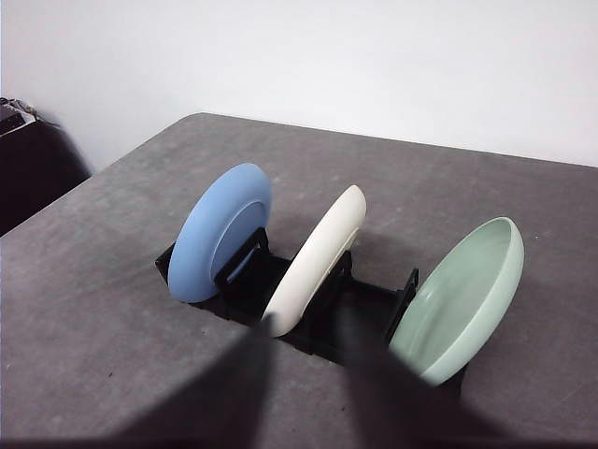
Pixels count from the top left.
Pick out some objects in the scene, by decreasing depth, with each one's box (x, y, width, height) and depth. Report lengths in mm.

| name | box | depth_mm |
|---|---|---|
| blue plate | [168, 163, 104, 140] | 497 |
| green plate | [390, 217, 134, 167] | 448 |
| white plate | [263, 185, 103, 152] | 408 |

